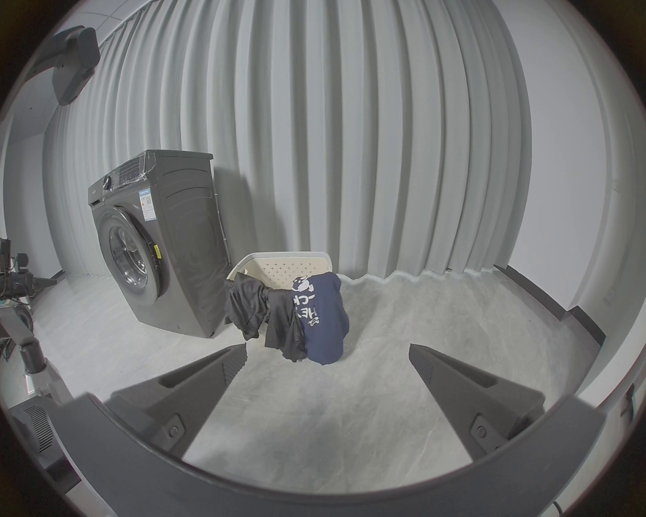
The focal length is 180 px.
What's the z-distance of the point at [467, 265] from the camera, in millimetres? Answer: 1198 mm
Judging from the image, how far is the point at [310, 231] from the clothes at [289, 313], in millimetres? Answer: 627 mm
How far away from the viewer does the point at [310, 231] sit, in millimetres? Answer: 1081 mm
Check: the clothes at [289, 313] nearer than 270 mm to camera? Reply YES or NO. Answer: NO
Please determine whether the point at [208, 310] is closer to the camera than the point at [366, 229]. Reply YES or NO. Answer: YES
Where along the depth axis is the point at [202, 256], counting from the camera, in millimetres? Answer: 701 mm
